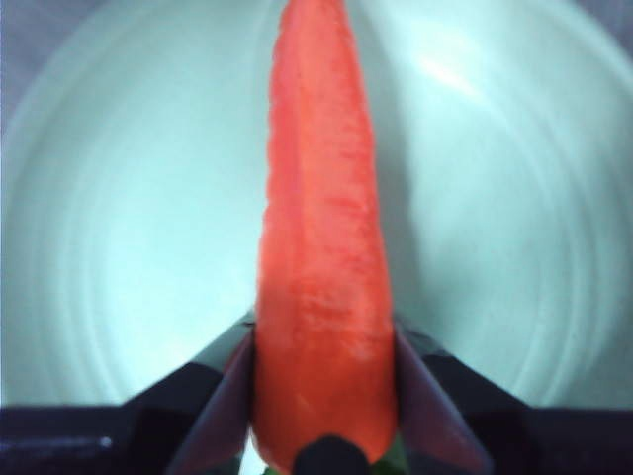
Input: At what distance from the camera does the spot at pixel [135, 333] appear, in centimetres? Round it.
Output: About 15 cm.
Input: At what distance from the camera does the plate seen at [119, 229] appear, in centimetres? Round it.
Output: About 15 cm.
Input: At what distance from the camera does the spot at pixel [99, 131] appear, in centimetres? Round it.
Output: About 16 cm.
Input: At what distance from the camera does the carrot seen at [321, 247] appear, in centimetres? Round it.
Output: About 11 cm.
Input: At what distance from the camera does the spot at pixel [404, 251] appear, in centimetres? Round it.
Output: About 14 cm.
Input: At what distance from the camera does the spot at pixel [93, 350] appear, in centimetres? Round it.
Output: About 15 cm.
